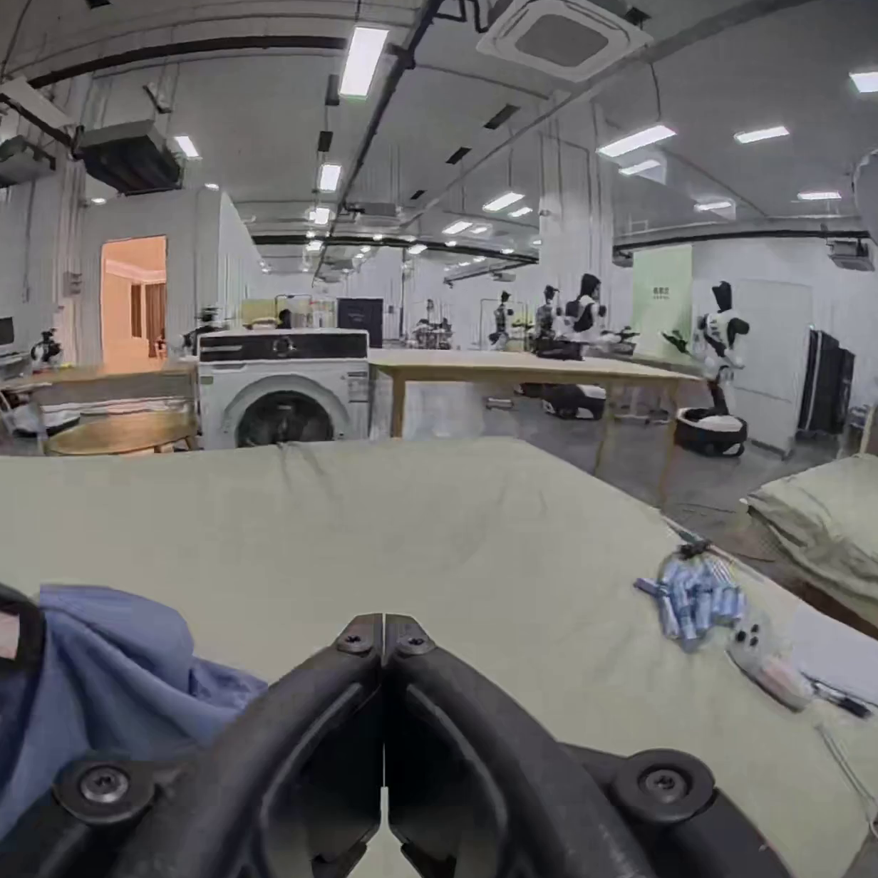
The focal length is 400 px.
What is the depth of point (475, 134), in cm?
679.3
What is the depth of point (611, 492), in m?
0.718
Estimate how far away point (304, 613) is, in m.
0.394
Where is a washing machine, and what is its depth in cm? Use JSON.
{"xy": [265, 385], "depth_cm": 130.6}
